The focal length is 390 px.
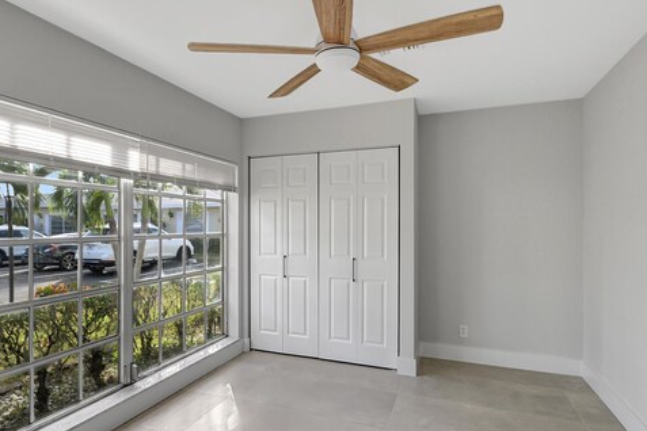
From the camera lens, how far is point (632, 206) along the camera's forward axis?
282 centimetres

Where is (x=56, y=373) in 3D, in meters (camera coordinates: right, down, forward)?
(-1.74, 1.02, 2.42)

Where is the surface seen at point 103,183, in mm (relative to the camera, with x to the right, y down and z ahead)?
(-1615, -235, 2713)

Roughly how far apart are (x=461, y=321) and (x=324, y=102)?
267cm

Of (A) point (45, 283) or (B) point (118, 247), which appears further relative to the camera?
(B) point (118, 247)

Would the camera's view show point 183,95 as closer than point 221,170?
Yes

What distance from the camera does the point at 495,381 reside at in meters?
3.69

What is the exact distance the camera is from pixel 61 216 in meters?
2.41

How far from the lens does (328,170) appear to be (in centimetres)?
407

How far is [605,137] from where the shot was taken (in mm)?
3298

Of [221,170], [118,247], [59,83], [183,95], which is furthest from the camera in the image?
[221,170]

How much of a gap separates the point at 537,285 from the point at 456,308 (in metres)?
0.80

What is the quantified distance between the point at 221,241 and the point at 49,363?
6.79 ft

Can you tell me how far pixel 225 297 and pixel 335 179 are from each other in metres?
1.79

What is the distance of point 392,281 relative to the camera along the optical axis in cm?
387

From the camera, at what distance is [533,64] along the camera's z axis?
2.98m

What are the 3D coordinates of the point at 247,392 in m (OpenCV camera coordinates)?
(-0.65, 1.49, 3.27)

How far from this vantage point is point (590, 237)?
3.68 metres

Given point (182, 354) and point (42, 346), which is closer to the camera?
point (42, 346)

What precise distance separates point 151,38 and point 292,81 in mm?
962

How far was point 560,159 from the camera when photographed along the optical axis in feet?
12.9

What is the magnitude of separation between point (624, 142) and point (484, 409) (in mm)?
2215

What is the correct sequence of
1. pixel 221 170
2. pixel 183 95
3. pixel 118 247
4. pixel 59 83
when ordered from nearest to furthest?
pixel 59 83 < pixel 118 247 < pixel 183 95 < pixel 221 170
